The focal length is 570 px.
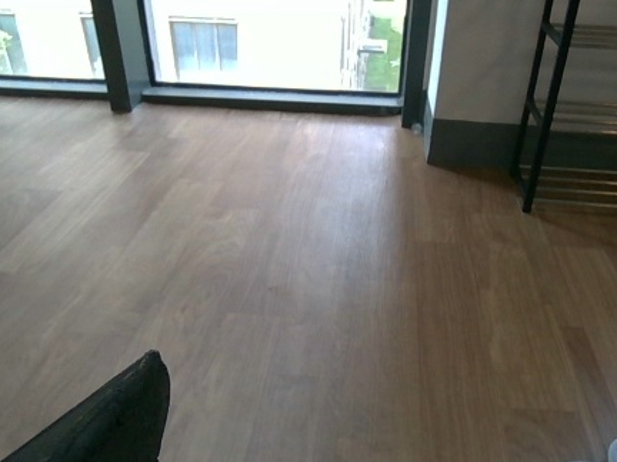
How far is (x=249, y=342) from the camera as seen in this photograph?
83.0 cm

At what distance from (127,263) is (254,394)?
39.6 centimetres

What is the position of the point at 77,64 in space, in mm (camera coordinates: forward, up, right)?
(1843, 519, -719)

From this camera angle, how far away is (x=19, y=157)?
1419mm

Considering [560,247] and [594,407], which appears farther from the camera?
[560,247]

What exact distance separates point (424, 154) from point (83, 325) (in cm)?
89.8

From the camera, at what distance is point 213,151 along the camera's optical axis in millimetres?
1440

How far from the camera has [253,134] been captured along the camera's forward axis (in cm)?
153.3

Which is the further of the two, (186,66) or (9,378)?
(186,66)

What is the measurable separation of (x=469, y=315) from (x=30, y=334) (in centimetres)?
66.0

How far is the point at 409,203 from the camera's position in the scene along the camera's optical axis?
3.948ft

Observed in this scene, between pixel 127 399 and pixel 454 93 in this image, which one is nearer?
pixel 127 399

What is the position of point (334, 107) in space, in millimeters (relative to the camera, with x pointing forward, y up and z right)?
(1682, 360, 79)

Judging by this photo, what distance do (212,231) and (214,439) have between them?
0.50m

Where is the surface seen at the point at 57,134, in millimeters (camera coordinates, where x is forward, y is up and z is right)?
(1546, 252, -657)

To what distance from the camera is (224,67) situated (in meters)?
1.79

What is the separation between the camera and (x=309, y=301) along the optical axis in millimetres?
913

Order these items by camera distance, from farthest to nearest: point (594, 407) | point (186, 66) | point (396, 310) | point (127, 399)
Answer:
1. point (186, 66)
2. point (396, 310)
3. point (594, 407)
4. point (127, 399)

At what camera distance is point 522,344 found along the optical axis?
81.8cm

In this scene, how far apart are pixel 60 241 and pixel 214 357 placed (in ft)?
1.49

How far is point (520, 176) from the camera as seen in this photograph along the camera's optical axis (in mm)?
1260

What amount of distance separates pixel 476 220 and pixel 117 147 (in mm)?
902

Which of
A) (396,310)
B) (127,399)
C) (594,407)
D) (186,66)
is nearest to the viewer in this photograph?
(127,399)
